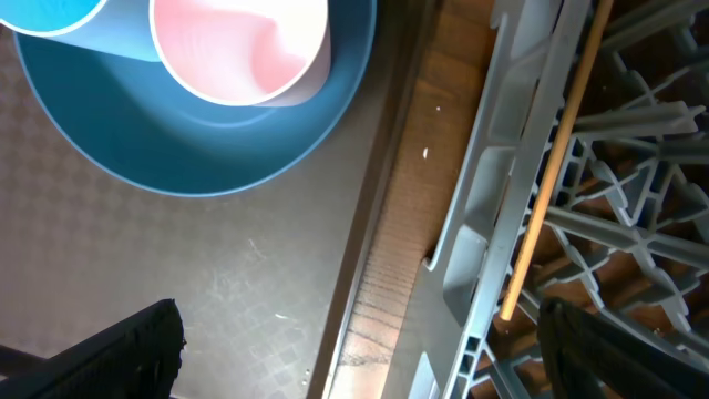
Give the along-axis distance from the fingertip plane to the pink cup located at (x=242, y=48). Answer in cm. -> About 15.9 cm.
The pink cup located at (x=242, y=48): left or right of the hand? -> Left.
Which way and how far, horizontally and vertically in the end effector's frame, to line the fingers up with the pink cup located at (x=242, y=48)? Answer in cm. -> 6.6 cm left, then 6.4 cm up.
